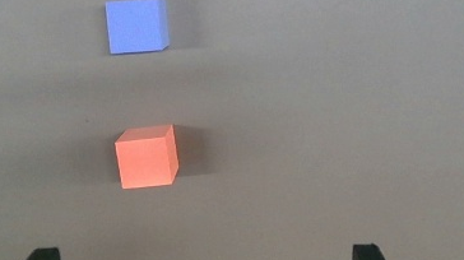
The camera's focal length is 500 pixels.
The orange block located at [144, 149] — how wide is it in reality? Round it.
It measures about 7 centimetres.

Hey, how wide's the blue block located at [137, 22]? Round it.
Around 7 centimetres, I'd say.

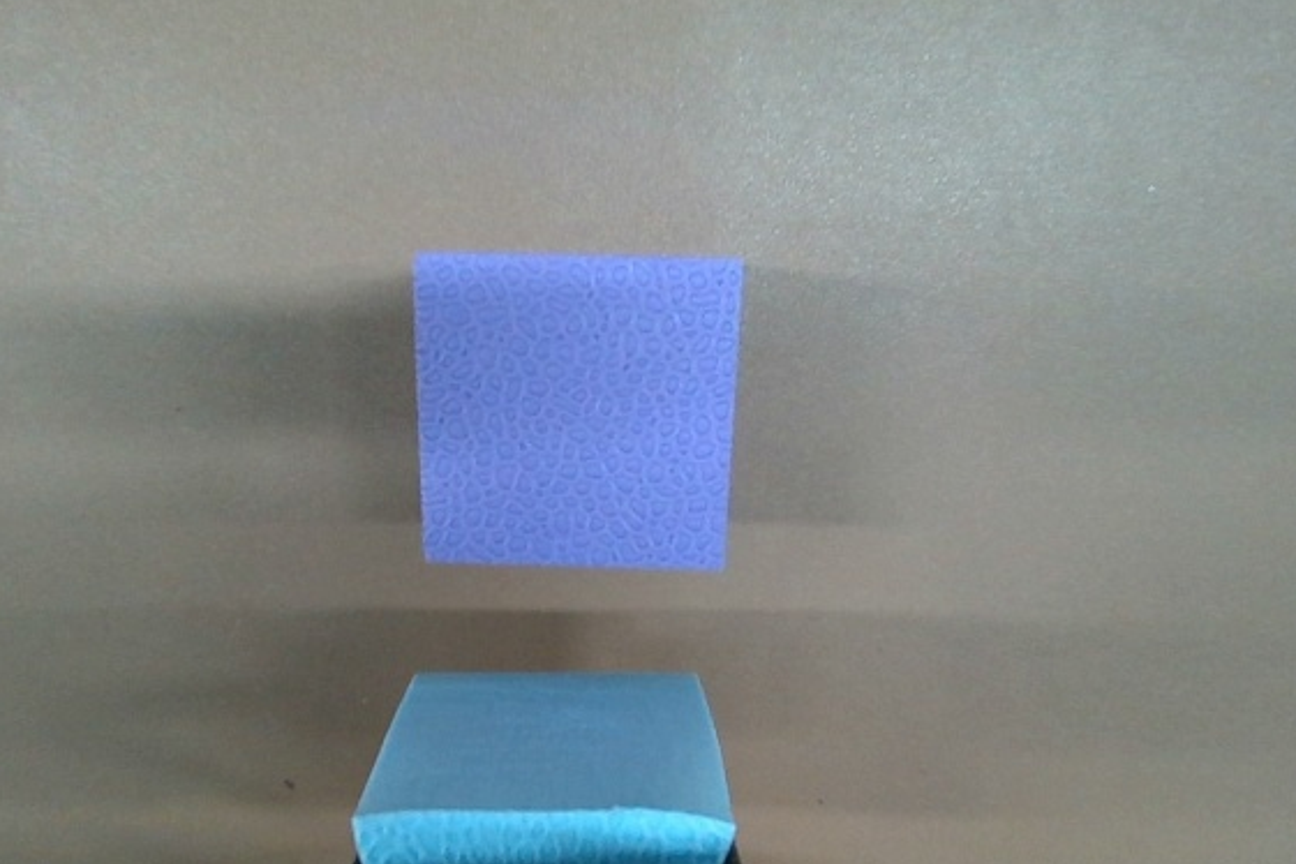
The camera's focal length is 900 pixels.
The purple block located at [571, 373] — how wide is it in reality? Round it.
It measures about 6 centimetres.

